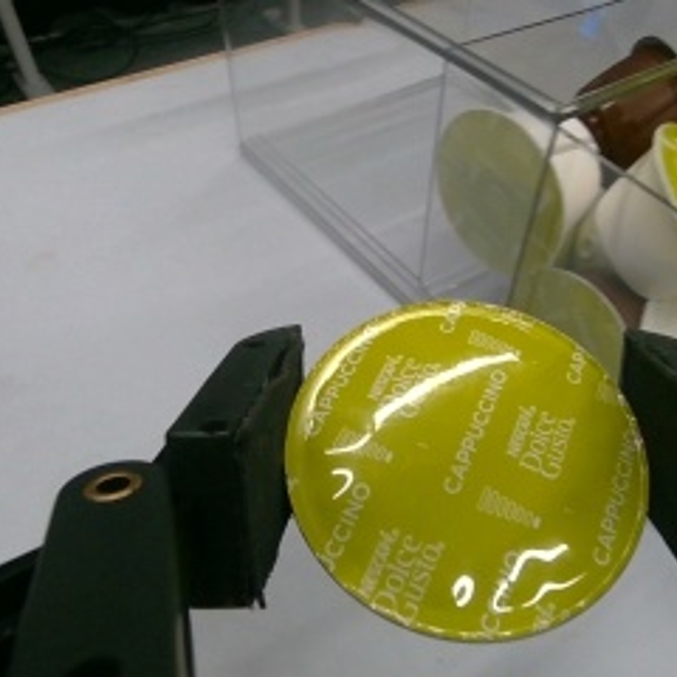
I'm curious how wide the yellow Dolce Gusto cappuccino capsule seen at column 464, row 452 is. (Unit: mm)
52 mm

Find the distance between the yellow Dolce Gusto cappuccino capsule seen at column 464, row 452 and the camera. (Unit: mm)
90 mm

